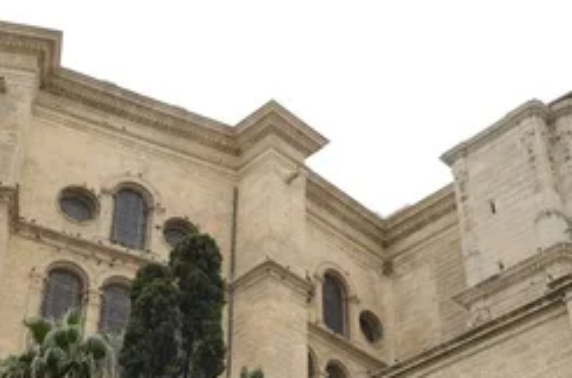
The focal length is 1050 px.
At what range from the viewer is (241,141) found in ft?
83.3

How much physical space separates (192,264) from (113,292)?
312 inches

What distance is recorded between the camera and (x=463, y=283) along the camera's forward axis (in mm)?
25474

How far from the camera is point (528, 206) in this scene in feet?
76.5

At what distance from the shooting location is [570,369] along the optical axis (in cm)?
1408

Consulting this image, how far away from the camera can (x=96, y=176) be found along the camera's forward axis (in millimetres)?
23545

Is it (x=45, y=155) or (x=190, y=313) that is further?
(x=45, y=155)

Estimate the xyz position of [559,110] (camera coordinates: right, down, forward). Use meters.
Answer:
(6.26, -1.77, 24.42)

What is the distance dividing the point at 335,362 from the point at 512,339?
8933 mm

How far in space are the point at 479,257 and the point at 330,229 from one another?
4371mm

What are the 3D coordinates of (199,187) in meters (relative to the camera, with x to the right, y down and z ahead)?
(-2.02, -0.01, 24.72)

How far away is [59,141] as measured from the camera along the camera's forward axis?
2363 cm

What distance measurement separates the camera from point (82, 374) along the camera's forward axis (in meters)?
13.5

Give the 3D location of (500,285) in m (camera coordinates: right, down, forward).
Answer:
(4.63, 2.09, 22.58)

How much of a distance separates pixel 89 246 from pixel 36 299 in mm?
1774

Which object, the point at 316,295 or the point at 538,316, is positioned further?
the point at 316,295

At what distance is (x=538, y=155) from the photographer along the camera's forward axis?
23827 millimetres

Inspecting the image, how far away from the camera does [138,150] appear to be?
24.5 meters

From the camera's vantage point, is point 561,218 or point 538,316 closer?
point 538,316

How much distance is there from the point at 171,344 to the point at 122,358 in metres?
0.66

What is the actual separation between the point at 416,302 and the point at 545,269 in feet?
16.6
